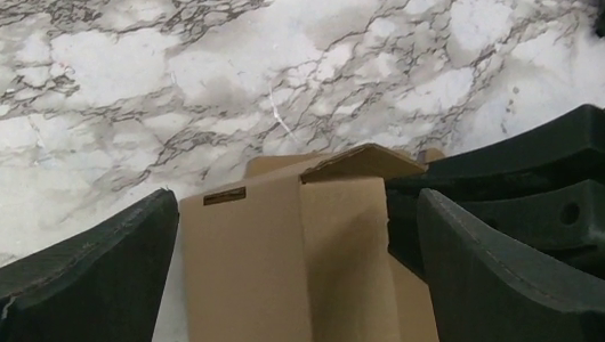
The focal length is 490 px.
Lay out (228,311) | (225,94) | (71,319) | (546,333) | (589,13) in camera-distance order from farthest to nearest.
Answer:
(589,13) > (225,94) > (228,311) > (71,319) > (546,333)

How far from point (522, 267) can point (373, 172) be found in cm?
12.0

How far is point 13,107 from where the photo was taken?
24.5 centimetres

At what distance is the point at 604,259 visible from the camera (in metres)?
0.158

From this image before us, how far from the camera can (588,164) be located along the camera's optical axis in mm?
174

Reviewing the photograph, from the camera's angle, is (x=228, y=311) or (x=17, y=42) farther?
(x=17, y=42)

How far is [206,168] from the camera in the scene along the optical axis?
0.280 meters

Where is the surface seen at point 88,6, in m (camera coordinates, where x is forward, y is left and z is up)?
(0.262, 0.114, 0.088)

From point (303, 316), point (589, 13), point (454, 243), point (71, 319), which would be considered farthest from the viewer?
point (589, 13)

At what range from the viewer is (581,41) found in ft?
1.367

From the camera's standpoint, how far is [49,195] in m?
0.249

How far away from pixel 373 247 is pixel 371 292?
15 millimetres

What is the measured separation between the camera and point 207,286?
21.9 cm

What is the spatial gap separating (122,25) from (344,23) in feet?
0.455

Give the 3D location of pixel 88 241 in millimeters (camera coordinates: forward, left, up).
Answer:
(104, 44, -14)

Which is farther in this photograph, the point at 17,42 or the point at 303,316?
the point at 17,42

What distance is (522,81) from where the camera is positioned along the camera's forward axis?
38.3 centimetres

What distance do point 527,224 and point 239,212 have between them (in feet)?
0.351

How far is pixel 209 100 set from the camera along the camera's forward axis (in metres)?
0.283

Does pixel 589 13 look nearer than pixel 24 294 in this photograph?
No

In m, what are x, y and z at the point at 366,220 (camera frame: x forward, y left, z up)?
(0.173, -0.023, -0.017)

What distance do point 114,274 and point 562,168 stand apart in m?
0.155

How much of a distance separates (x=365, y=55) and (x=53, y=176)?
201 millimetres
